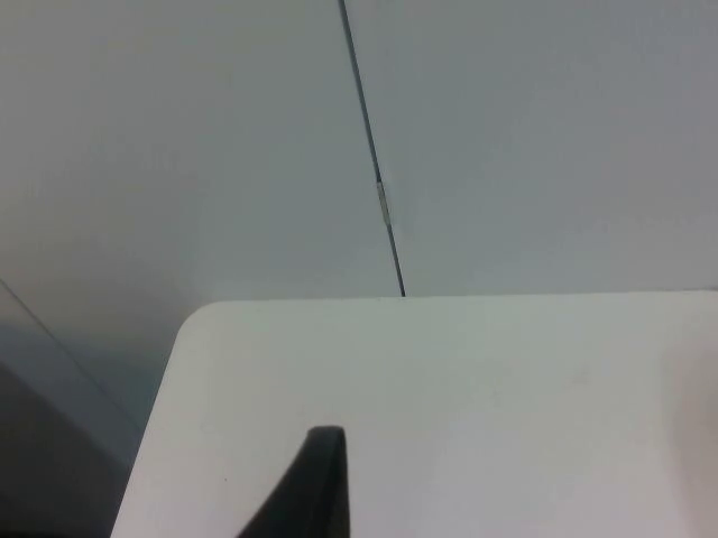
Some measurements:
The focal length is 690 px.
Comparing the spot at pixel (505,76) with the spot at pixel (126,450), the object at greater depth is the spot at pixel (126,450).
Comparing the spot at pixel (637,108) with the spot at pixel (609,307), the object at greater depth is the spot at pixel (609,307).
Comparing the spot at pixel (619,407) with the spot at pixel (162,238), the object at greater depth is the spot at pixel (162,238).
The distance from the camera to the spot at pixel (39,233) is 63 centimeters.
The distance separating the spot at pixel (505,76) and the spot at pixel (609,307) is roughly 24 centimeters.
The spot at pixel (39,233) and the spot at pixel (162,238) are 11 centimeters apart.
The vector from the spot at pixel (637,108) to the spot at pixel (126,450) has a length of 82 centimeters.
